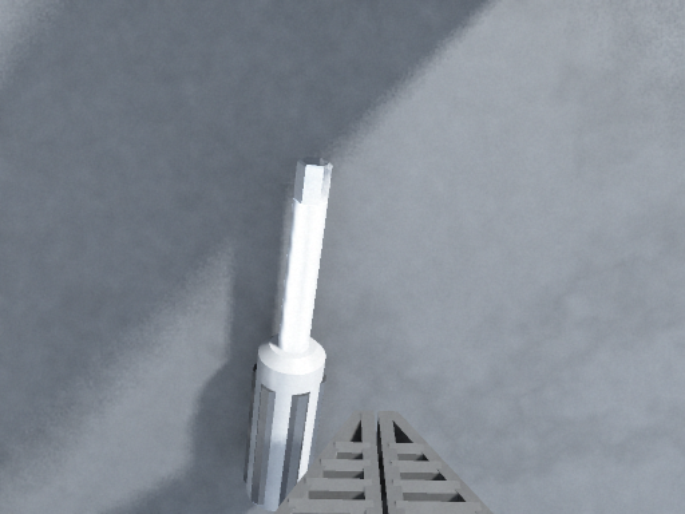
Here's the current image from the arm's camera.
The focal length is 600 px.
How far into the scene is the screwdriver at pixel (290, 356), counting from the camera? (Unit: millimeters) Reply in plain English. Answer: The distance between the lens and the screwdriver at pixel (290, 356) is 165 mm.
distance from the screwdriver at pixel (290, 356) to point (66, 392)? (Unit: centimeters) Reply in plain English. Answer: The vector from the screwdriver at pixel (290, 356) to point (66, 392) has a length of 7.7 cm.
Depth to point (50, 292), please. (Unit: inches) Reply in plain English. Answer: Point (50, 292) is at a depth of 6.7 in.
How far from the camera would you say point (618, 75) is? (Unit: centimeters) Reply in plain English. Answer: In camera coordinates, point (618, 75) has a depth of 15.0 cm.
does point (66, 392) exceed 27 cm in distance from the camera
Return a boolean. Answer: False
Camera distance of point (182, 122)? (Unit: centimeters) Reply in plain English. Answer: In this image, the depth of point (182, 122) is roughly 15.1 cm.
